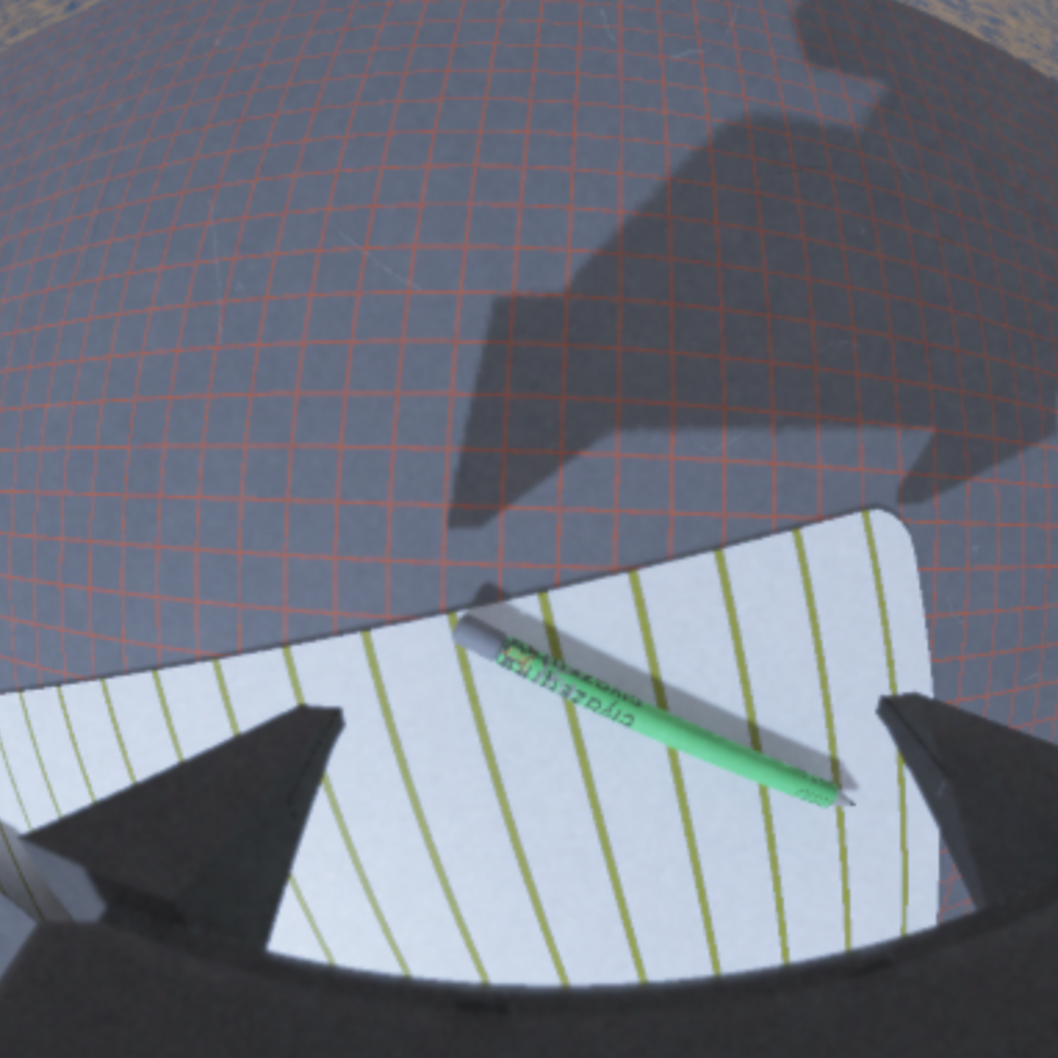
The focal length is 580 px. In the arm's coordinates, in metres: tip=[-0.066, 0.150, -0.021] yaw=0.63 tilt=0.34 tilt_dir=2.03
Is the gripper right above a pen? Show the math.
Pen: at (641, 715)
Going straight down, the gripper lands at: (595, 674)
Error right in the image ≈ 0.010 m
Error up in the image ≈ -0.008 m
Image right, in the arm's axes = (cos(yaw), sin(yaw)) = (cos(0.63), sin(0.63)) = (0.808, 0.589)
Image up, in the arm's axes = (-sin(yaw), cos(yaw)) = (-0.589, 0.808)
Move = error right × image right + error up × image up = 0.010 × (0.808, 0.589) + (-0.008) × (-0.589, 0.808) = (0.013, -0.001) m
Target = tip + move = (-0.066, 0.150) + (0.013, -0.001) = (-0.053, 0.149) m
Length of the move = √(0.013² + (-0.001)²) = 0.013 m
Lined up (within 0.02 m)? 0.013 < 0.02, so yes
